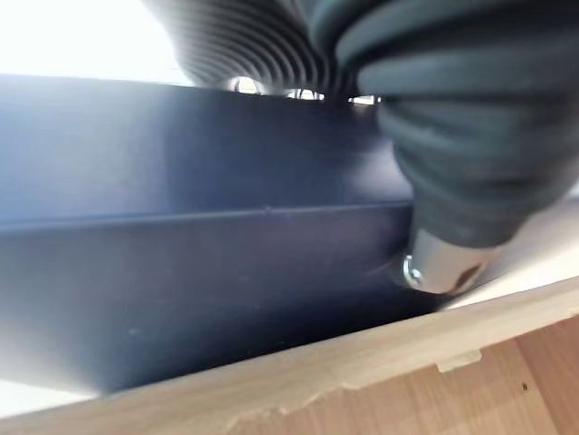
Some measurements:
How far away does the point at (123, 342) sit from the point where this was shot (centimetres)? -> 7.9
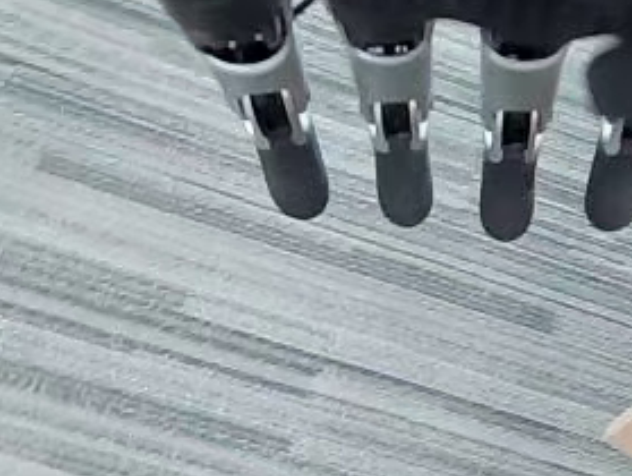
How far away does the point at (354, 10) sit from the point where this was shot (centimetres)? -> 9.6
